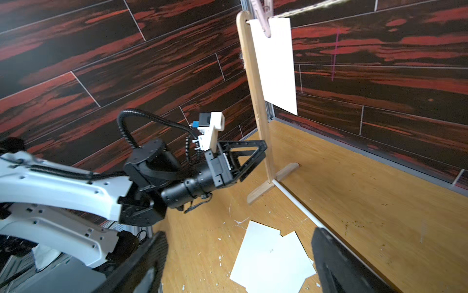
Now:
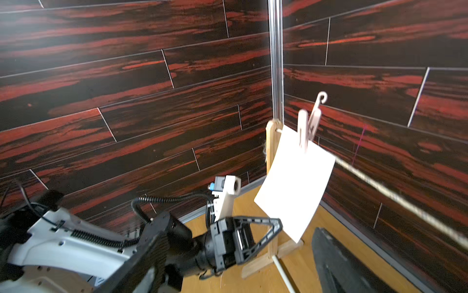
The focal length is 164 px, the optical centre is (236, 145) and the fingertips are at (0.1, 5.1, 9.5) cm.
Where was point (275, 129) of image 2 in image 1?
[245, 20]
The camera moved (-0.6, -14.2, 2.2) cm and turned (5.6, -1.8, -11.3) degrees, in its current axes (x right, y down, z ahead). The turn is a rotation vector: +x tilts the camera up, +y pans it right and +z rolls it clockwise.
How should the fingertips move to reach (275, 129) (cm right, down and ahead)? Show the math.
Match in image 1: (245, 20)
Lens distortion: small, but non-square pixels can throw off triangulation
Estimated depth ≈ 28.4 cm
Right of the camera ≈ 6.7 cm
Down from the camera ≈ -2.6 cm
Offset = (right, down, depth) - fingertips = (6.7, -2.6, 28.4) - (0.1, 5.1, 9.5) = (6.6, -7.7, 18.9) cm
Would closing now pinch that exact spot? no
